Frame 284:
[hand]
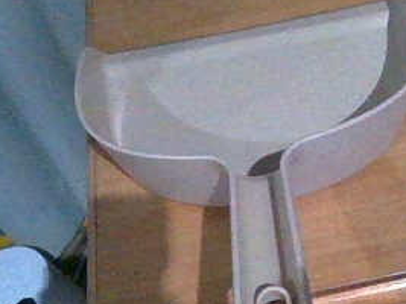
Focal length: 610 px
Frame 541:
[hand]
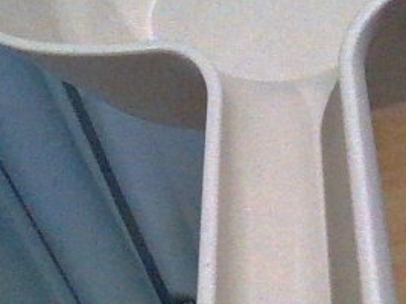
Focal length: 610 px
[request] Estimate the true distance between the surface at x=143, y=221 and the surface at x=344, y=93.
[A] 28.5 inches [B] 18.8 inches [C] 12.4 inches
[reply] [A]
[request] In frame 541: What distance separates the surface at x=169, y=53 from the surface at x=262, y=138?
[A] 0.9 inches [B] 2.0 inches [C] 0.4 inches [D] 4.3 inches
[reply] [A]
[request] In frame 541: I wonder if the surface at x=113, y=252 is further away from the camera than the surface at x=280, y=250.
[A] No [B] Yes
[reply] [B]
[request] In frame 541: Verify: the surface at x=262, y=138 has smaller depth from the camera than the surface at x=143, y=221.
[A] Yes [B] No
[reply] [A]
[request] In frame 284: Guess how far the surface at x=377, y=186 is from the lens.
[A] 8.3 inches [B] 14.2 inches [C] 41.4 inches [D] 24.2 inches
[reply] [B]
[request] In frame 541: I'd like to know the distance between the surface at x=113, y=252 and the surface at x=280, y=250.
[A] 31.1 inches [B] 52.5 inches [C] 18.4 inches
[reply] [A]
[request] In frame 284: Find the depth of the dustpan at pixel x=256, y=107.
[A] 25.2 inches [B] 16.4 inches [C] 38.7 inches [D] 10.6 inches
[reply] [B]
